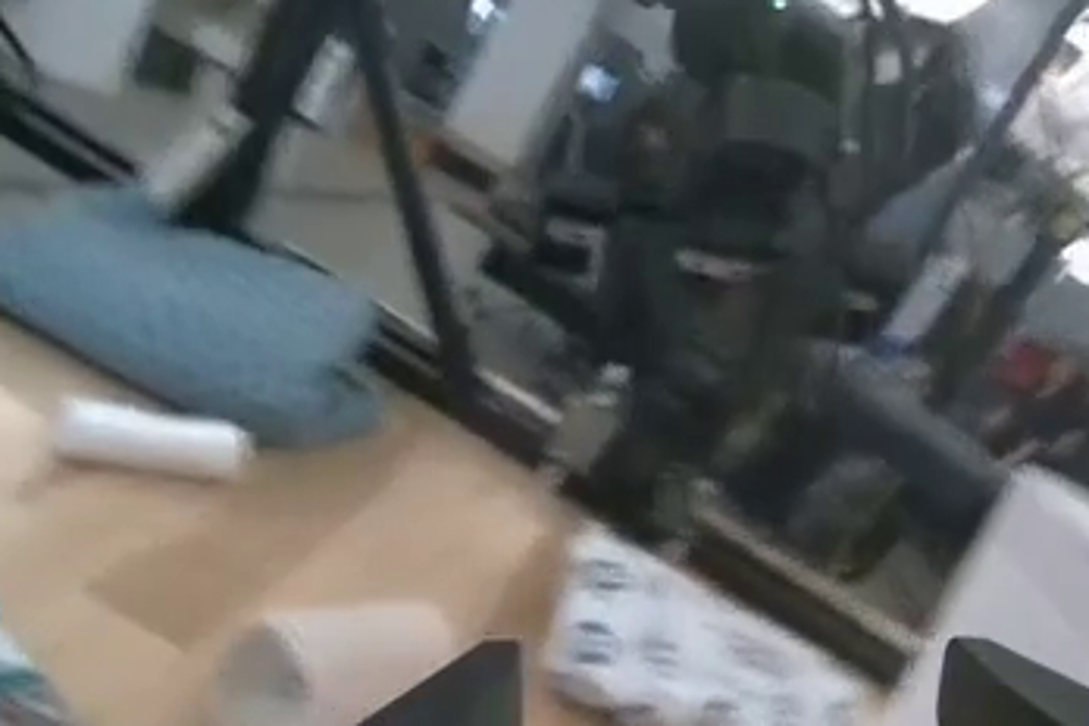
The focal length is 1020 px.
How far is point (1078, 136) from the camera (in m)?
3.910
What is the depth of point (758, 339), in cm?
50.2
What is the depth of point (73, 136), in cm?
75.5
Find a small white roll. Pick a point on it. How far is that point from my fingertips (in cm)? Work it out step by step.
Where the fingertips would meet: at (740, 678), depth ≈ 10.9 cm
Small white roll: at (111, 433), depth ≈ 43.6 cm
Ahead = object depth - fingertip depth = 43.6 - 10.9 = 32.7 cm
Right of the fingertips ≈ -23.9 cm
Down from the fingertips ≈ -4.9 cm
Straight-line distance = √(ahead² + right² + down²) = √(32.7² + (-23.9)² + (-4.9)²) = 40.8 cm
